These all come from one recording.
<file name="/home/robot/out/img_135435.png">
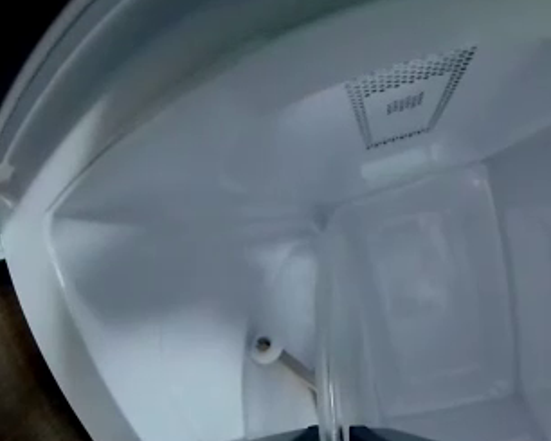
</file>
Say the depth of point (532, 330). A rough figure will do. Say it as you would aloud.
eighteen centimetres

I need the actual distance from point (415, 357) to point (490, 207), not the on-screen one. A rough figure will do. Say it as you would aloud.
nineteen centimetres

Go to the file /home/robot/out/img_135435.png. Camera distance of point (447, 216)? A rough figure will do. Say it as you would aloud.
twenty-five centimetres

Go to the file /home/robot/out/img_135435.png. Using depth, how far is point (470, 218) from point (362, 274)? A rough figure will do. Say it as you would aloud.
thirteen centimetres

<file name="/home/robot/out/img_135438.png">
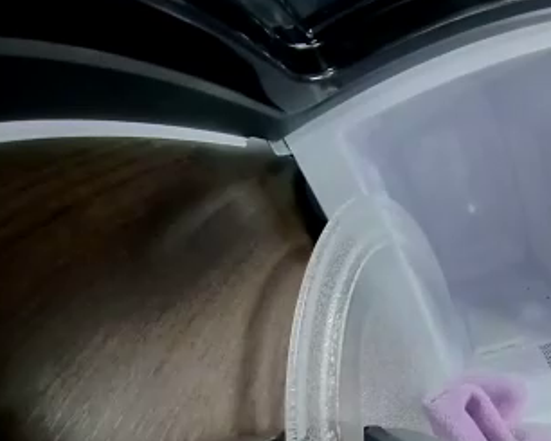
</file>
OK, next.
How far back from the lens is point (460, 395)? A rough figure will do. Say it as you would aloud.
eleven centimetres

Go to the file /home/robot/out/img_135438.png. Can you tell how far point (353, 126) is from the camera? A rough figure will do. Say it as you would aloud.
seventeen centimetres

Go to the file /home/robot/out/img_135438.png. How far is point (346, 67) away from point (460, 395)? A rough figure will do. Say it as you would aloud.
nineteen centimetres

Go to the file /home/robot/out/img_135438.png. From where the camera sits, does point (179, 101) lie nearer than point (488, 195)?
yes

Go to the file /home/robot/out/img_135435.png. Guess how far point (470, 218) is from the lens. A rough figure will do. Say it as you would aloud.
twenty-three centimetres

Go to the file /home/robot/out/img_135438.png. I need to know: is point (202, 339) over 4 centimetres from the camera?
yes

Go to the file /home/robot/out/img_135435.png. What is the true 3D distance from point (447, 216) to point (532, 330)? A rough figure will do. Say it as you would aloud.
fifteen centimetres

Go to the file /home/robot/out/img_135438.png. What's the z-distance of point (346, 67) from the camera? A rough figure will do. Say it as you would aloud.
eleven centimetres

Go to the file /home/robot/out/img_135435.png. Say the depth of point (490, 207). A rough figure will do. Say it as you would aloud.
twenty-two centimetres

